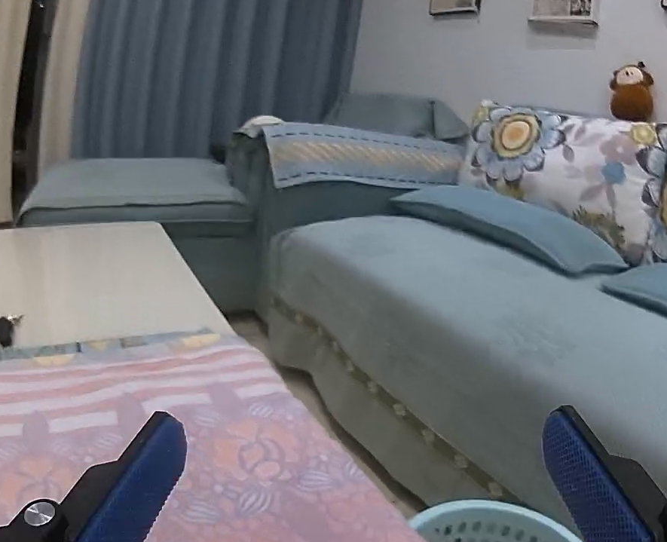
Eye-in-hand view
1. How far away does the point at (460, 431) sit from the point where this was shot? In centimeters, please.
approx. 67.8cm
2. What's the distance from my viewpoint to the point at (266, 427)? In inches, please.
approx. 16.3in
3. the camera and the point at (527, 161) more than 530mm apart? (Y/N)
Y
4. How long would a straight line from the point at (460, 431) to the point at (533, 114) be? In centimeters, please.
approx. 99.3cm
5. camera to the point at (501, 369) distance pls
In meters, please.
approx. 0.610m
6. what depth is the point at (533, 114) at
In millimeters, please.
approx. 1236mm
